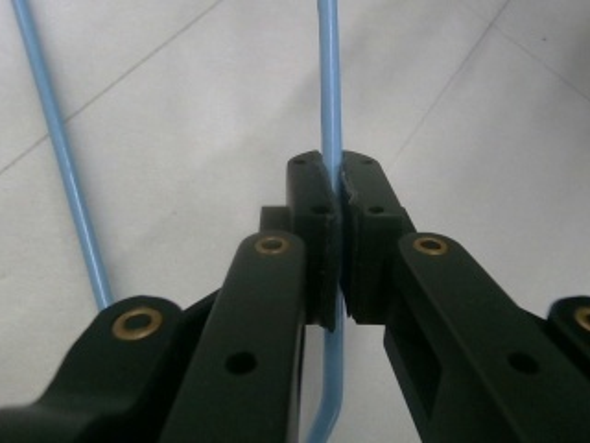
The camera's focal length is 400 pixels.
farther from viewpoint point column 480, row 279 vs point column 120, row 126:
point column 120, row 126
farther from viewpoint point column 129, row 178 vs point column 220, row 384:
point column 129, row 178
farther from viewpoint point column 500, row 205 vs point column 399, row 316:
point column 500, row 205
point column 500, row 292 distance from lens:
6.5 cm
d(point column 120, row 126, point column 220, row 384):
10.8 cm
